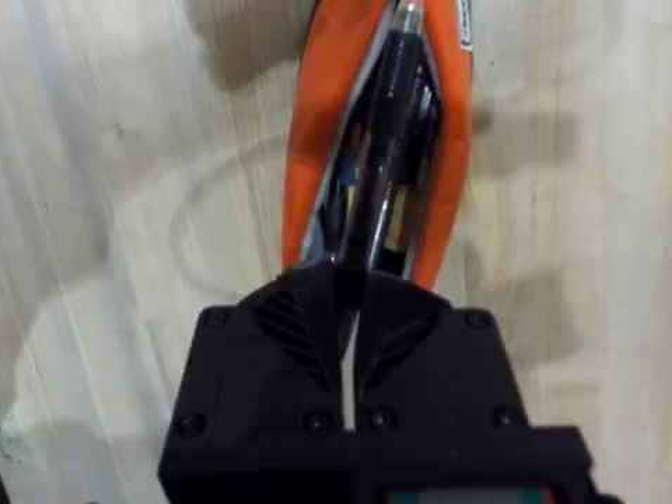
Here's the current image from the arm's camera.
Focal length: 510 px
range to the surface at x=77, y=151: 33.5 centimeters
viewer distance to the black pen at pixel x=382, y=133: 18.8 centimeters
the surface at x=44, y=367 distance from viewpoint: 38.5 centimeters
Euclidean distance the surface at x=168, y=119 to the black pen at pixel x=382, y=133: 18.8 centimeters
